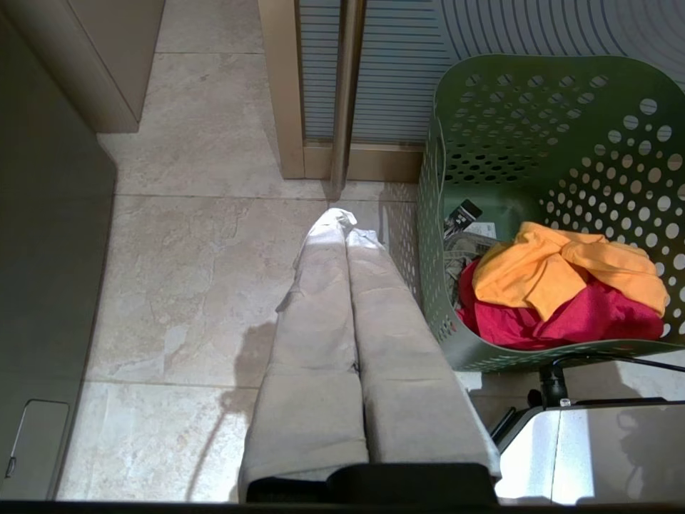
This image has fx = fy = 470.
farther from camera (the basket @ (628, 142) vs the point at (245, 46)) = The point at (245, 46).
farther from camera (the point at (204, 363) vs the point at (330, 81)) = The point at (204, 363).
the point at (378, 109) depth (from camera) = 66.6 cm.
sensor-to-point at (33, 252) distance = 58.2 cm.
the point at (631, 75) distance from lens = 60.0 cm.
